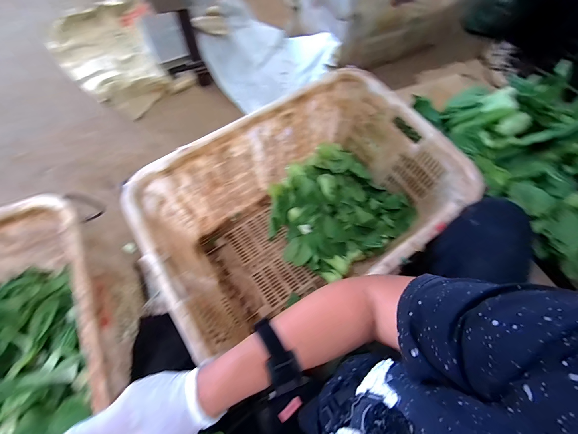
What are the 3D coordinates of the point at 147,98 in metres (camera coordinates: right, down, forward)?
(-0.582, -0.485, 1.031)

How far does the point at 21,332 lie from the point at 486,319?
33.40 inches

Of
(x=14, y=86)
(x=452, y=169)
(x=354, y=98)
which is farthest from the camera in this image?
(x=14, y=86)

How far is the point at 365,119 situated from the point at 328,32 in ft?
1.857

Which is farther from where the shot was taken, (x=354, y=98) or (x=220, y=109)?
(x=220, y=109)

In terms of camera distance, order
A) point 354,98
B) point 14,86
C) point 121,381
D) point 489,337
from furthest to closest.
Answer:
1. point 14,86
2. point 354,98
3. point 121,381
4. point 489,337

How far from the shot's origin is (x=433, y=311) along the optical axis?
0.222 meters

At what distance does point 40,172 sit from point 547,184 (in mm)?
1527

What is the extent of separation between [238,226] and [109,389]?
527mm

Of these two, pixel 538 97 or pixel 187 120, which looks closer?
pixel 538 97

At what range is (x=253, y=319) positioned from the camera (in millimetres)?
743

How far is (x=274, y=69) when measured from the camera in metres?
1.082

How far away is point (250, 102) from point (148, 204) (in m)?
0.712

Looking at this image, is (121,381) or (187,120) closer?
(121,381)

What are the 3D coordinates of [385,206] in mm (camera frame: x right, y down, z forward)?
(313, -35, 810)

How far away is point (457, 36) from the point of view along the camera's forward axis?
1.172 m

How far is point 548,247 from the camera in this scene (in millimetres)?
610

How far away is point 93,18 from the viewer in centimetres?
113.4

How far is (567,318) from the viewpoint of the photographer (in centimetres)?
15.3

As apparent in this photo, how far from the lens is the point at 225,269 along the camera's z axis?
2.616 feet

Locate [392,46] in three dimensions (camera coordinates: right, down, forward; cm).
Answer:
(44.8, -73.5, 108.0)

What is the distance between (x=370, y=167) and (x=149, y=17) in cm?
110.8

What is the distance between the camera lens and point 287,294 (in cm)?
76.6
